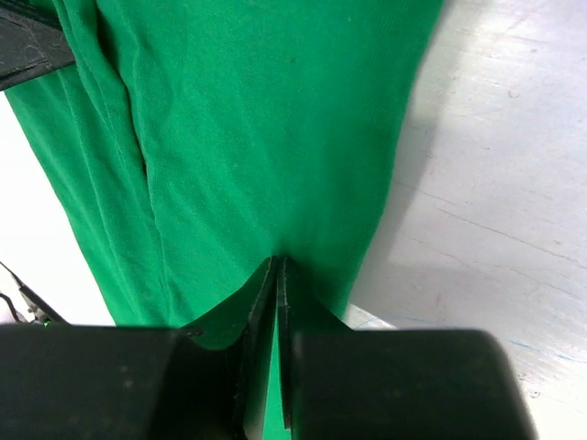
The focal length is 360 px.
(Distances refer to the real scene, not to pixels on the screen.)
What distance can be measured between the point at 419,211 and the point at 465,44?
4.4 centimetres

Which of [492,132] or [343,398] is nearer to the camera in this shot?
[343,398]

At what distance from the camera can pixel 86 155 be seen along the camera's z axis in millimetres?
180

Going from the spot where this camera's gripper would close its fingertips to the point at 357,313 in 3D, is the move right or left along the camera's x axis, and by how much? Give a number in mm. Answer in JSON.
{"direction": "right", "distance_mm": 31}

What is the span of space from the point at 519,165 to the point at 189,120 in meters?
0.110

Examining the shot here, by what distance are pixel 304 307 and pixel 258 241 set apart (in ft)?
0.196

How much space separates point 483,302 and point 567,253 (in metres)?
0.028

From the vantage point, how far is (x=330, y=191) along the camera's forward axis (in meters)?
0.115

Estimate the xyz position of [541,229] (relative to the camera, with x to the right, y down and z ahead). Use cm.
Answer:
(6.1, 0.1, 8.7)

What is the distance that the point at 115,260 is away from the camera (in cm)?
23.6

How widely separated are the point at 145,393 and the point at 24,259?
556mm

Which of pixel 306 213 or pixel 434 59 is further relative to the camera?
pixel 306 213

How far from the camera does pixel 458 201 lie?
95 mm

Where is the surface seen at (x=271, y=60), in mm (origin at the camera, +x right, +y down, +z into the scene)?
(-7, -48, 105)

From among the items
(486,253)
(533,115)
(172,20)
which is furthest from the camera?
(172,20)

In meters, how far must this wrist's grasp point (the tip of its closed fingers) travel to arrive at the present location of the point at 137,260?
0.107

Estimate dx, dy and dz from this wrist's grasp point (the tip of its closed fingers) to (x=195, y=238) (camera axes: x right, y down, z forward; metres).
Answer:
(-0.040, -0.010, 0.022)

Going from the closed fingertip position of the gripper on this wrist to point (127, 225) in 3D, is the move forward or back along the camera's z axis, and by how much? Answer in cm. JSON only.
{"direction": "forward", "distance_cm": 4.9}

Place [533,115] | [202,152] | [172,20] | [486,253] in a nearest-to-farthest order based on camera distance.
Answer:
[533,115] < [486,253] < [172,20] < [202,152]

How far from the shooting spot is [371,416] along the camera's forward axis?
0.030 meters

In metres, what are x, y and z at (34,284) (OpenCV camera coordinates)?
(-0.379, 0.086, 0.518)

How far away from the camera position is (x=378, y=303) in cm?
13.2

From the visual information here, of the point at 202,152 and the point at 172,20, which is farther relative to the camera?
the point at 202,152

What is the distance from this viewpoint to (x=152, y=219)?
18.5cm

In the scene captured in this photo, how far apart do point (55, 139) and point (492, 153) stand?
0.706ft

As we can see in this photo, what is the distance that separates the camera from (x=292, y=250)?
139 millimetres

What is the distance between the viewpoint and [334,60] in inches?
3.71
